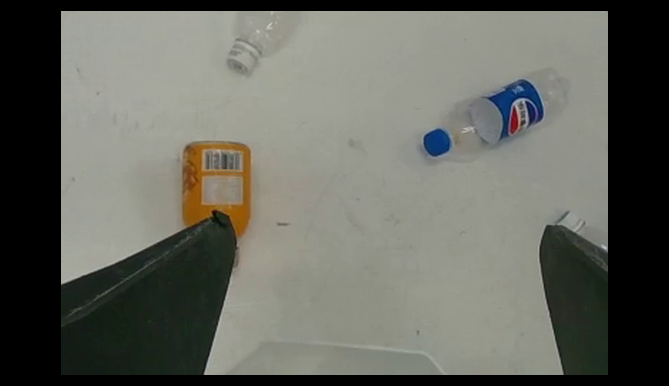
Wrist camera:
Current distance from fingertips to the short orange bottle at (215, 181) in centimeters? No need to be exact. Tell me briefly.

Around 40 cm, I'd say.

